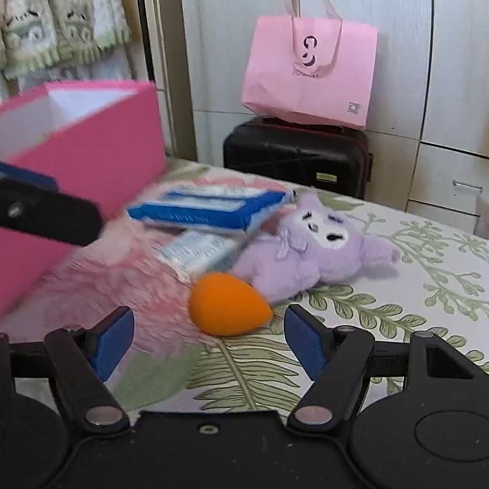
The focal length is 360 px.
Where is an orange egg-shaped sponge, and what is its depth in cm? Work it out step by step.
Position in the image: (224, 307)
Opposite edges: (199, 281), (249, 331)
Span in pixels = √((249 − 199)² + (331 − 281)²) = 71 px
True span ≈ 4.5 cm
Distance from the camera = focal length × true span / span in pixels = 360 × 4.5 / 71 = 22.8 cm
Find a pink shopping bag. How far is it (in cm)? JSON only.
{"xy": [311, 68], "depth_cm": 75.1}
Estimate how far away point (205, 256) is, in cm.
26.1
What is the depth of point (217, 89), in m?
1.020
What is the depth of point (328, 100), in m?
0.748
